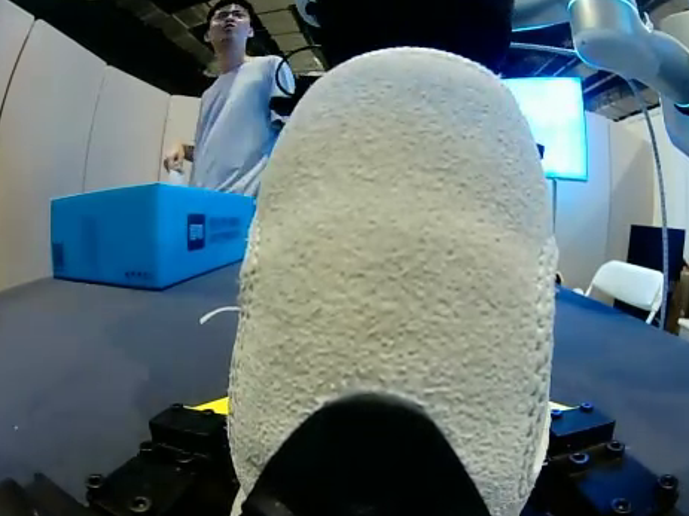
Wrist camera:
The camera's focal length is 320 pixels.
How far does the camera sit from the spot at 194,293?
Approximately 37.1 centimetres.
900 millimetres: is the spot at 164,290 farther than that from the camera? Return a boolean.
False
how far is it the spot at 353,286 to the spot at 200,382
Approximately 16.8 centimetres.
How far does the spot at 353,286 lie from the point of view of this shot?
Approximately 4.7 centimetres.
